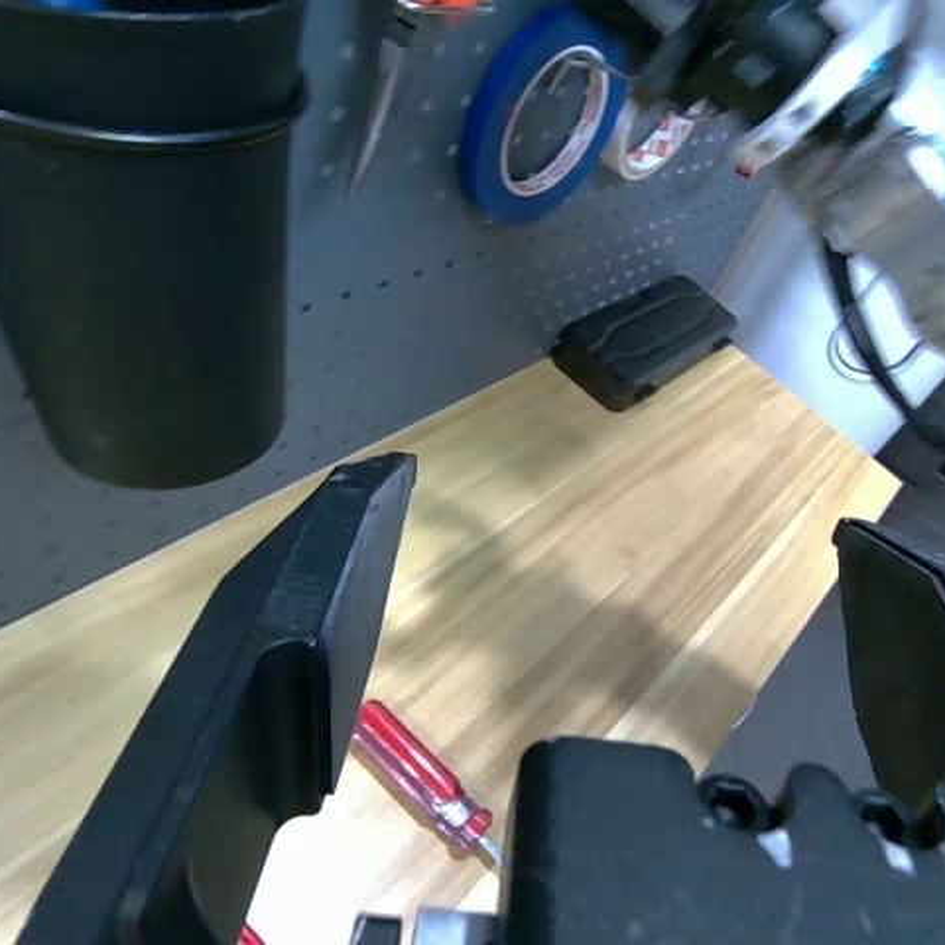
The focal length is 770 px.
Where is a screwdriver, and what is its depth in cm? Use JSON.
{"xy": [382, 737], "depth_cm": 38.5}
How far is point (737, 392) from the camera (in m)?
0.722
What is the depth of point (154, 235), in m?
0.163
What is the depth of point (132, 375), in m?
0.187
